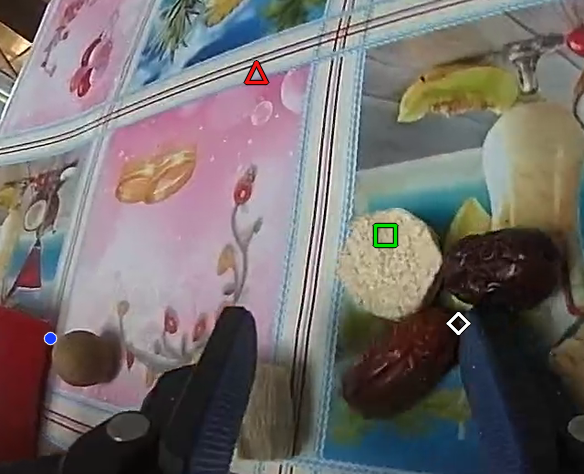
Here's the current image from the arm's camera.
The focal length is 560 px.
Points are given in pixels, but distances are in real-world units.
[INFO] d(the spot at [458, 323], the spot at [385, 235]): 27 millimetres.
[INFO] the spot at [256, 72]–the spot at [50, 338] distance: 150 millimetres.
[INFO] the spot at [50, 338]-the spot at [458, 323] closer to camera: The spot at [458, 323].
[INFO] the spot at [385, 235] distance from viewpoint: 132 millimetres.
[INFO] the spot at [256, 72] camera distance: 209 millimetres.
